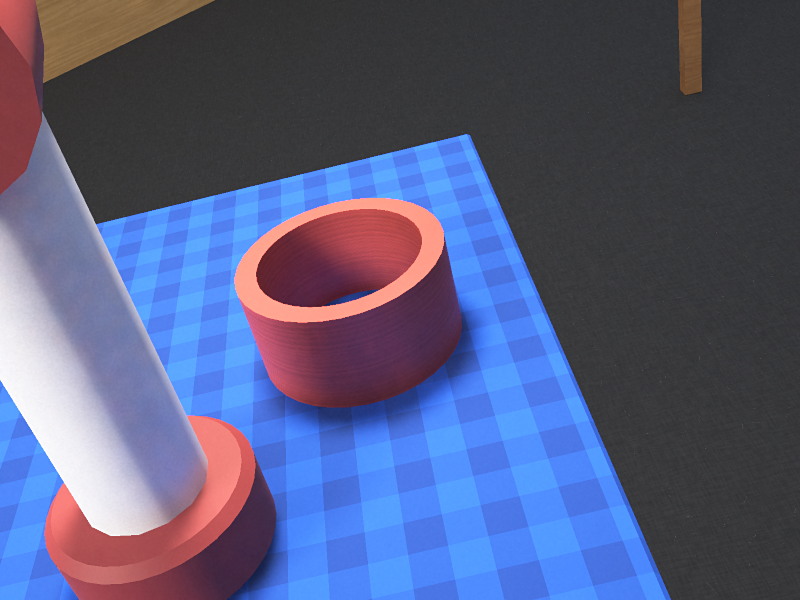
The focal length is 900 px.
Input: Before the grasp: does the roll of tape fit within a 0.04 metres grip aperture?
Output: No.
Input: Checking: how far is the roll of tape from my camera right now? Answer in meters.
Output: 0.366
